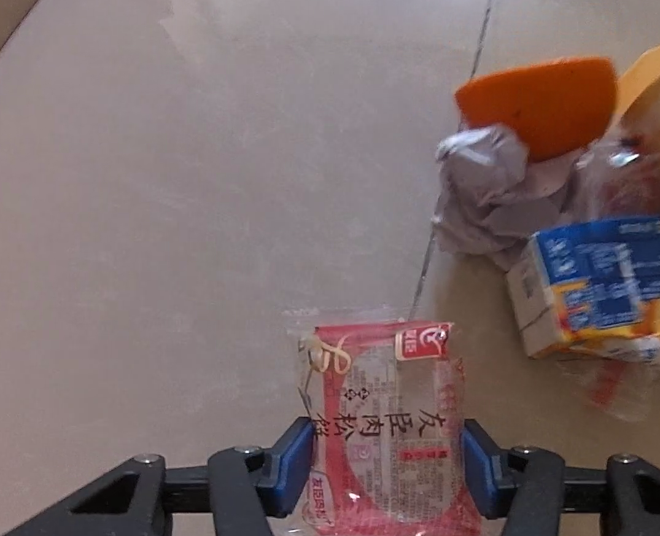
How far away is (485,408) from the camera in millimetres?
186

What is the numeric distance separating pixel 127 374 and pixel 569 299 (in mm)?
226

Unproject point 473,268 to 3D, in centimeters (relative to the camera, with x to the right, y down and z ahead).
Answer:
(6.9, 0.0, 21.2)

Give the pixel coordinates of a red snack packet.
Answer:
[381, 399]

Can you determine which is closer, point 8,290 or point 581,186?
point 581,186

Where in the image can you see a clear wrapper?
[617, 393]

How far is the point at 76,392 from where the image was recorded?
0.24 m

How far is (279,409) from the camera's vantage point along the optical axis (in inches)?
8.15

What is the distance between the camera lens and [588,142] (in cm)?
18.0

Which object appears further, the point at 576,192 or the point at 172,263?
the point at 172,263

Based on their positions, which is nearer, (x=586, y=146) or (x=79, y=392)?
(x=586, y=146)

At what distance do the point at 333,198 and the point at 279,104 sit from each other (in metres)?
0.08

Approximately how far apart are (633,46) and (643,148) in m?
0.12

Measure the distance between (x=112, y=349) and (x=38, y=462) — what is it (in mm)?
99

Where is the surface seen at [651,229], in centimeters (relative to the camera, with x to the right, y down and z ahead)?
(13.1, -2.0, 15.4)

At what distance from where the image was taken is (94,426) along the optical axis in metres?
0.23

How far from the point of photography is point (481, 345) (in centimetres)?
19.8

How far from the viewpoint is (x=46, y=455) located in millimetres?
230

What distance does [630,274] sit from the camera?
5.96 inches
